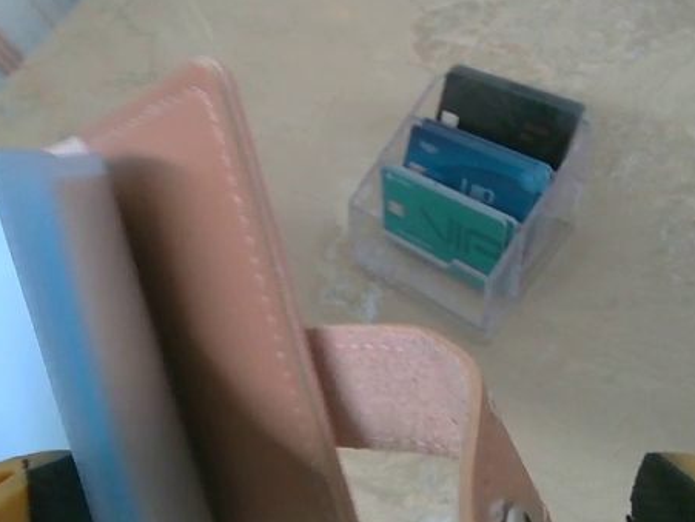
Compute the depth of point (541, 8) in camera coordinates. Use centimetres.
46.8 centimetres

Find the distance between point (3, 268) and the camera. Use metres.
0.126 metres

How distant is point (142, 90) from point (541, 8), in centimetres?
36.7 centimetres

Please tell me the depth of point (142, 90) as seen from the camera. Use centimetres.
58.2 centimetres

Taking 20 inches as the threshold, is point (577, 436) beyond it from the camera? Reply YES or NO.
NO

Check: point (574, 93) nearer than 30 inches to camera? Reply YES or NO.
YES

